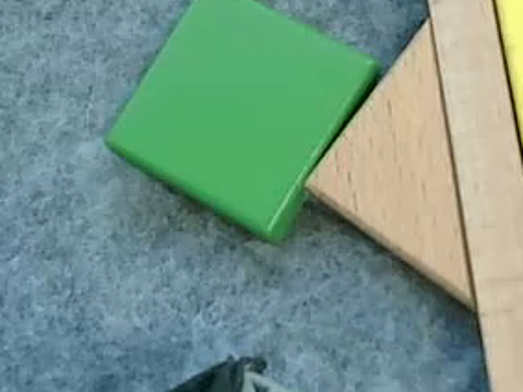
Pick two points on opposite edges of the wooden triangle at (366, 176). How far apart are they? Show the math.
Real size: about 2.4 cm
Edges: (307, 186), (451, 164)
Size in pixels = sqrt((451 - 307)^2 + (186 - 164)^2) = 146 px
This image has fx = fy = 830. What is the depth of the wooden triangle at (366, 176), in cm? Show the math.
Depth = focal length * real size / size in pixels = 830 * 2.4 / 146 = 13.6 cm
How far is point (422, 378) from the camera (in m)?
0.140
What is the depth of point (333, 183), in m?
0.140
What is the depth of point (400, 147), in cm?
13.8
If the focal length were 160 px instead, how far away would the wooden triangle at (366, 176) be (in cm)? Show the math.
Depth = focal length * real size / size in pixels = 160 * 2.4 / 146 = 2.6 cm
